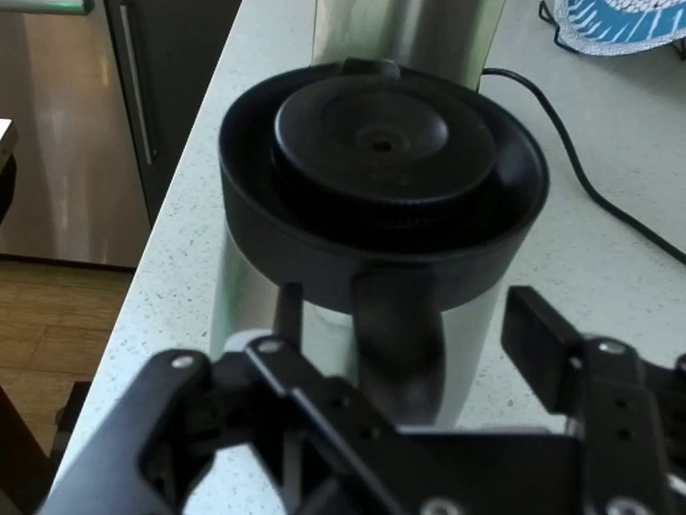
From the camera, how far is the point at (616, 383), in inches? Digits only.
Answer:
4.1
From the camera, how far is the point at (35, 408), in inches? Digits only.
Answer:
47.6
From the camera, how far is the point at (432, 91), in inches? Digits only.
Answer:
9.1
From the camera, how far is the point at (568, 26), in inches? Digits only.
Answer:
29.1
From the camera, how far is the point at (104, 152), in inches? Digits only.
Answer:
44.4
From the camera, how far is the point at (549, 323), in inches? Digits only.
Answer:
5.5
